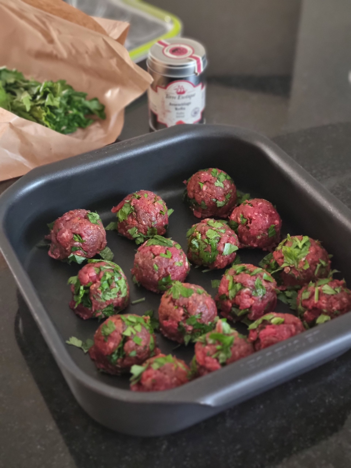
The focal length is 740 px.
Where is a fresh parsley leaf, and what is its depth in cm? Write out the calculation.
Location: (81, 343)
Endpoints: (66, 340), (92, 346)
Size in the image = sqrt((92 - 66)^2 + (346 - 340)^2) = 27 px
True size: about 1.8 cm
Distance from the camera = focal length * true size / size in the image = 740 * 1.8 / 27 = 49.3 cm
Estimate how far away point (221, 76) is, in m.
0.814
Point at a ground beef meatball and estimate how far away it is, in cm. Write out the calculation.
Location: (122, 343)
Endpoints: (93, 360), (151, 326)
Size in the image = sqrt((151 - 93)^2 + (360 - 326)^2) = 67 px
True size: about 4.5 cm
Distance from the camera = focal length * true size / size in the image = 740 * 4.5 / 67 = 49.7 cm
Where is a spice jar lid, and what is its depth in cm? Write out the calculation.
Location: (177, 57)
Endpoints: (148, 57), (206, 58)
Size in the image = sqrt((206 - 148)^2 + (58 - 57)^2) = 58 px
True size: about 5.0 cm
Distance from the camera = focal length * true size / size in the image = 740 * 5.0 / 58 = 63.8 cm
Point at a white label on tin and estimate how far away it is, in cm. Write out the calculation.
Location: (178, 103)
Endpoints: (149, 105), (204, 100)
Size in the image = sqrt((204 - 149)^2 + (105 - 100)^2) = 55 px
True size: about 5.0 cm
Distance from the camera = focal length * true size / size in the image = 740 * 5.0 / 55 = 67.3 cm
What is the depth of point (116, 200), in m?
0.614
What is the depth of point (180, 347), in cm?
52.4
